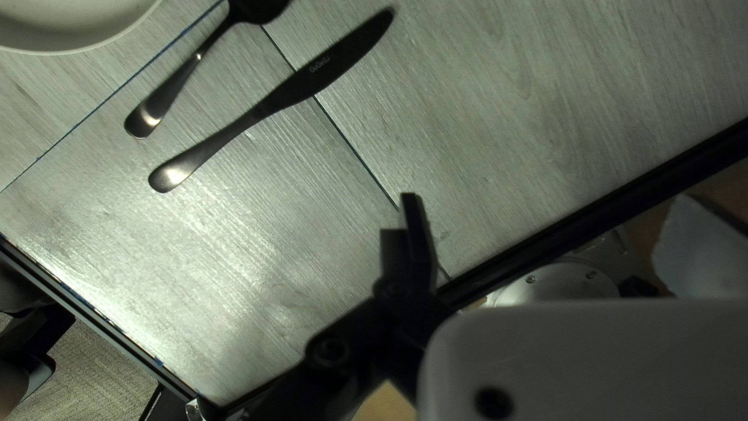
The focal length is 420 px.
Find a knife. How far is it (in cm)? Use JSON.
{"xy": [313, 78], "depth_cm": 32.3}
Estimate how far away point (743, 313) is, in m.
0.081
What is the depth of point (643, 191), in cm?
35.9
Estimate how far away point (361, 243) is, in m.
0.388
